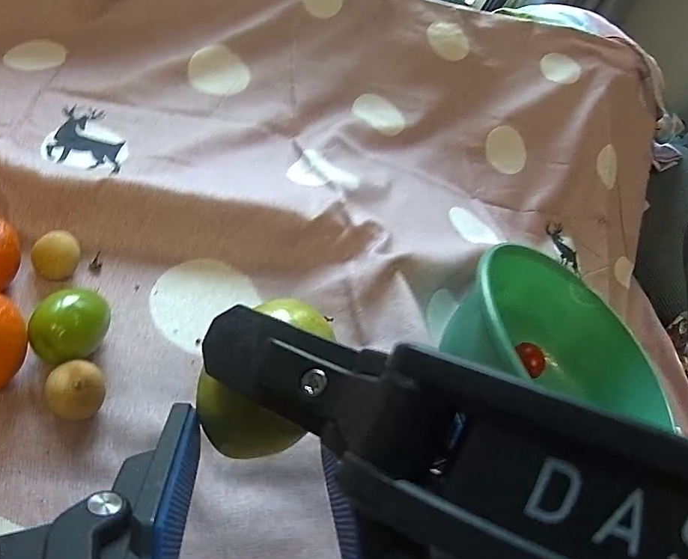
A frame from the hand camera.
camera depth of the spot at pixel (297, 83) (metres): 0.476
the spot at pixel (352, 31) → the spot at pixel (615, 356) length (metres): 0.478
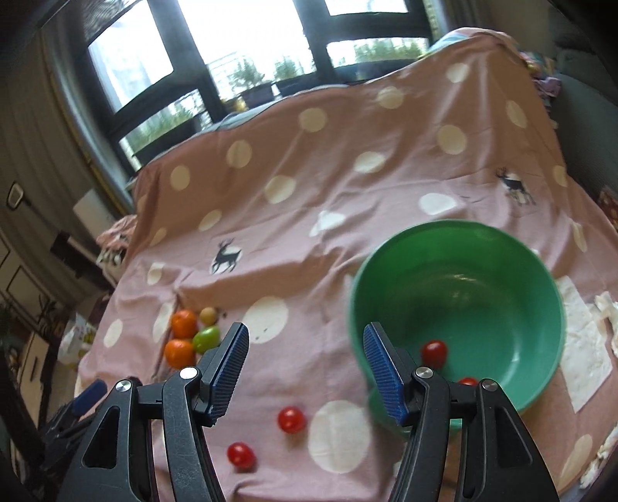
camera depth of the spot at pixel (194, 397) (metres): 0.064
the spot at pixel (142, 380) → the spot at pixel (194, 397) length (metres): 0.346
